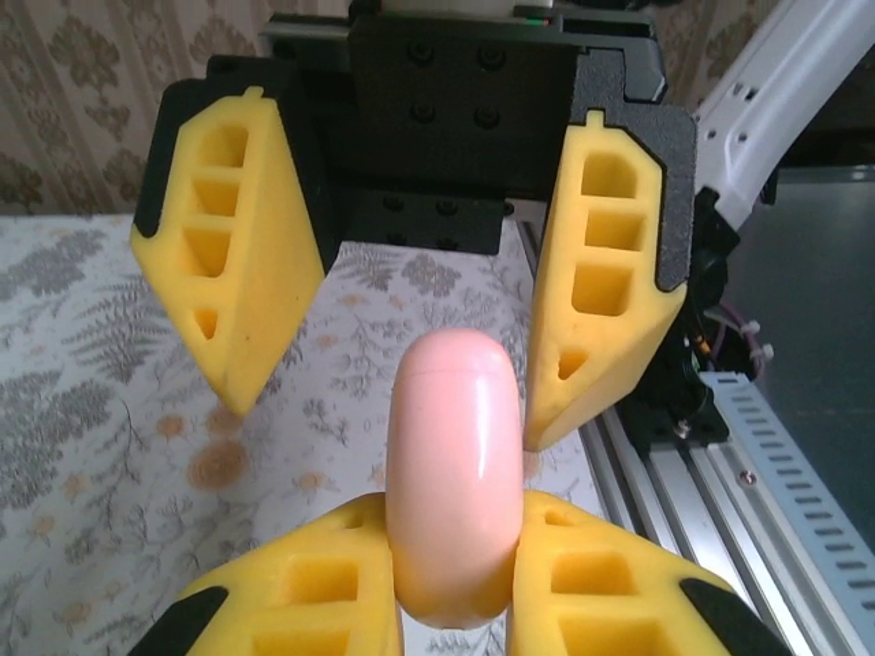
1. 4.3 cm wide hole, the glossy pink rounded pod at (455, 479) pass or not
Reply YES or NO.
YES
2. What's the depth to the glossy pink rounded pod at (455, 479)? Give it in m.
In camera coordinates, the glossy pink rounded pod at (455, 479) has a depth of 0.07 m.
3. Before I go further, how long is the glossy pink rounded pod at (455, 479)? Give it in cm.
At its longest, the glossy pink rounded pod at (455, 479) measures roughly 4 cm.
